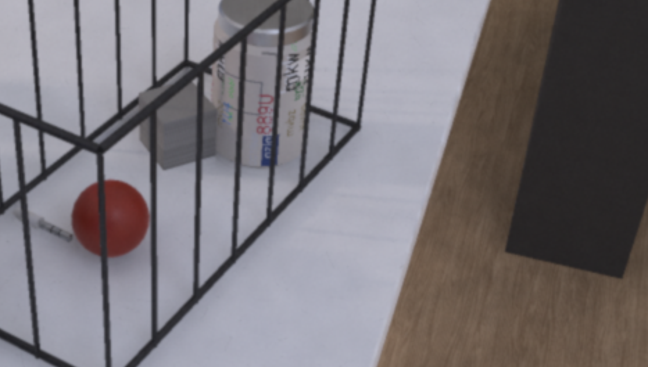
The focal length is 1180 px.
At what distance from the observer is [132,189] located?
0.85 m

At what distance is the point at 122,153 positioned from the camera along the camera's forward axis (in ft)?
3.17

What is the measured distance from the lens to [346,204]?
937 millimetres

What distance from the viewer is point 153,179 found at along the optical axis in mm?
708

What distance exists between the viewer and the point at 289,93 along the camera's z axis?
36.21 inches

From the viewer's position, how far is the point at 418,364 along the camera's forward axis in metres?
1.69

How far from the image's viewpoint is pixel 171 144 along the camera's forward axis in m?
0.94
